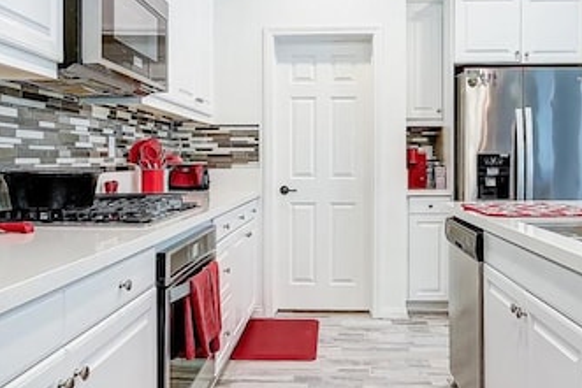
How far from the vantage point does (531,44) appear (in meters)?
4.12

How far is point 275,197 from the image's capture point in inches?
167

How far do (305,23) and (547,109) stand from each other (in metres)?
1.78

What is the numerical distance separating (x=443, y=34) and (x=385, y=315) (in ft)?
6.92

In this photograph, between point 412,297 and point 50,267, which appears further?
point 412,297

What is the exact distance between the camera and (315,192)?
14.2ft

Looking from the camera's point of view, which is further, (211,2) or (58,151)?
(211,2)

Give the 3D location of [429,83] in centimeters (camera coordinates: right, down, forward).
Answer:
(105, -84, 435)

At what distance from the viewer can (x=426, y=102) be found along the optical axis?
14.3 ft

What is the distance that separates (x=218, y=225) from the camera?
2.66 m

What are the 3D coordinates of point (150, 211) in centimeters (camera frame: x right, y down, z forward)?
(-48, 6, 203)

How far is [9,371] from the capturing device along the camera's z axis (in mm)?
970

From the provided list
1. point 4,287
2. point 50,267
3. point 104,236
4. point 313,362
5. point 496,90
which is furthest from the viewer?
point 496,90

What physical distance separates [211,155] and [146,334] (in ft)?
8.64

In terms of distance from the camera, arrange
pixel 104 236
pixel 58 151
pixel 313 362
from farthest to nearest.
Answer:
pixel 313 362
pixel 58 151
pixel 104 236

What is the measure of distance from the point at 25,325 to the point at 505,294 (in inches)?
57.5

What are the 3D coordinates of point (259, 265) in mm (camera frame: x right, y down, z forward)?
(-218, 501, 4073)

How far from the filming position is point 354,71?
14.1 ft

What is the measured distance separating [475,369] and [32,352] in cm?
174

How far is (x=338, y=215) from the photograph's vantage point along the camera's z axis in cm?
433

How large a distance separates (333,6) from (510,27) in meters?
1.28

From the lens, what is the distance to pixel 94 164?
2789 mm
